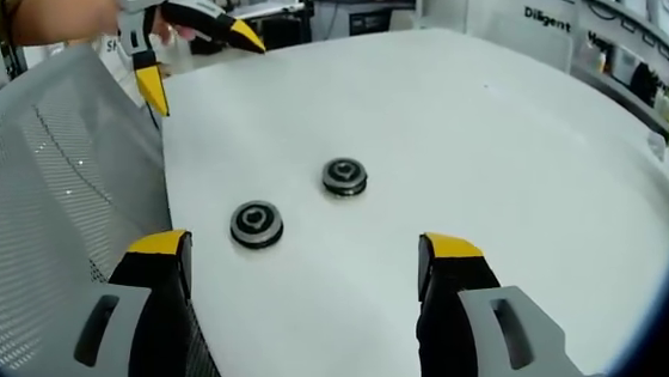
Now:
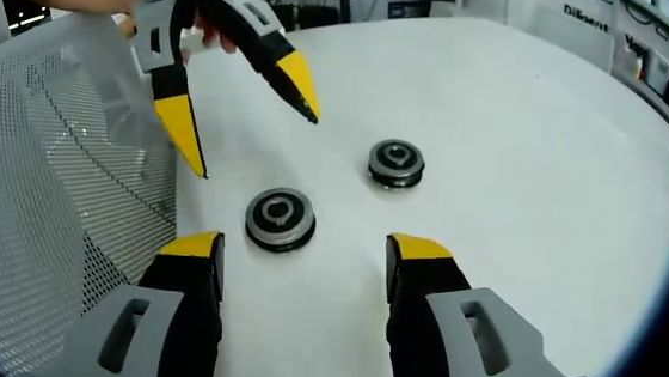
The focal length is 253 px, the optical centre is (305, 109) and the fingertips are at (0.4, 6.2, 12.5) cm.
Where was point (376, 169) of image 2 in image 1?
[328, 182]
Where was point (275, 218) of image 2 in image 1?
[253, 223]
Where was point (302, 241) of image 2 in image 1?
[274, 239]
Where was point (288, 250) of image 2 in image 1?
[264, 247]
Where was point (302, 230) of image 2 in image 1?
[274, 231]
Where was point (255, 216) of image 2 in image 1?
[237, 222]
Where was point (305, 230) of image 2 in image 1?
[275, 231]
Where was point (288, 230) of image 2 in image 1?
[262, 231]
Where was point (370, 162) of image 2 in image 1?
[323, 176]
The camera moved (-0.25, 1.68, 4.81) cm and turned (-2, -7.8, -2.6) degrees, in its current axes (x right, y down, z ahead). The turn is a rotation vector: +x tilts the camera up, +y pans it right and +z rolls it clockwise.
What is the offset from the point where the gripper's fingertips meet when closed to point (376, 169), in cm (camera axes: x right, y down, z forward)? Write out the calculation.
Match in image 1: (328, 182)
Lens distortion: too large to triangulate
Estimated depth ≈ 17.1 cm
Right of the camera ≈ 5.1 cm
Down from the camera ≈ 4.2 cm
From the fingertips = (right, down, depth) - fingertips = (5.1, 4.2, 17.1) - (0.4, 6.2, 12.5) = (4.7, -2.0, 4.6) cm
Would the fingertips close on that exact spot? no
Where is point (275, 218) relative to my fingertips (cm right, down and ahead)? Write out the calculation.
Match in image 1: (253, 223)
Lens distortion: small
Without the rotation = (253, 223) rotated by (2, 7.8, 2.6) degrees = (284, 209)
Shift in x = 284 - 275 = 9 px, too small to triangulate
Estimated depth ≈ 13.9 cm
Right of the camera ≈ -1.8 cm
Down from the camera ≈ 6.4 cm
From the fingertips = (right, down, depth) - fingertips = (-1.8, 6.4, 13.9) - (0.4, 6.2, 12.5) = (-2.2, 0.2, 1.4) cm
Would the fingertips close on that exact spot? maybe
